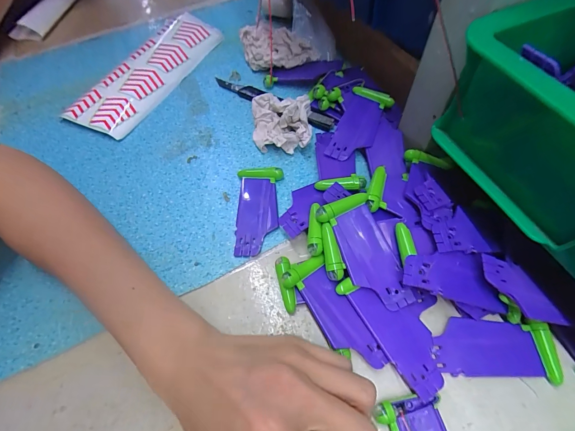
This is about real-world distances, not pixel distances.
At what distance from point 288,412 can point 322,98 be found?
0.938ft

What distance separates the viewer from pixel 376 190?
0.826ft

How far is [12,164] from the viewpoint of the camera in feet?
0.829

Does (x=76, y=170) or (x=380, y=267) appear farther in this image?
(x=76, y=170)

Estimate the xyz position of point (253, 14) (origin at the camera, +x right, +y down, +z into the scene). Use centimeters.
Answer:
(-5.3, -31.1, 47.7)

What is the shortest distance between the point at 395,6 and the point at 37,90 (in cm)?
43.9

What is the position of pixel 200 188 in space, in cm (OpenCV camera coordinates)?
(-8.5, -2.7, 30.5)

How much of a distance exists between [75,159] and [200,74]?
179 millimetres

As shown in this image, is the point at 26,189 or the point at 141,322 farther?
the point at 26,189

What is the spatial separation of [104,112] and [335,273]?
408 millimetres

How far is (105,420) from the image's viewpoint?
0.691 feet

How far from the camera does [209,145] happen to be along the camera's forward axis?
0.335 metres

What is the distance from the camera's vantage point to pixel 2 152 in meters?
0.258

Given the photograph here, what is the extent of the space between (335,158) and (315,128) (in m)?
0.055

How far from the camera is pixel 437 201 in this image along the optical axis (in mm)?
242

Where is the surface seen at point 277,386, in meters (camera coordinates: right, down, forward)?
(-0.005, 0.089, 0.162)

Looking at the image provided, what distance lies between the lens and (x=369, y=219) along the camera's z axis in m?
0.242

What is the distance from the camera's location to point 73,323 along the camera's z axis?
0.243 m

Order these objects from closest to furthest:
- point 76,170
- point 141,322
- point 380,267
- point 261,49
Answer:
point 141,322 < point 380,267 < point 76,170 < point 261,49

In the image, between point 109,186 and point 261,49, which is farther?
point 261,49

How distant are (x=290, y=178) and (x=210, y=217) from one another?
0.086 meters

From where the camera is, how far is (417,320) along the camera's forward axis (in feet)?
0.739

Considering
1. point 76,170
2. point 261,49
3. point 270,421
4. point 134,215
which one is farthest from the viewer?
point 261,49
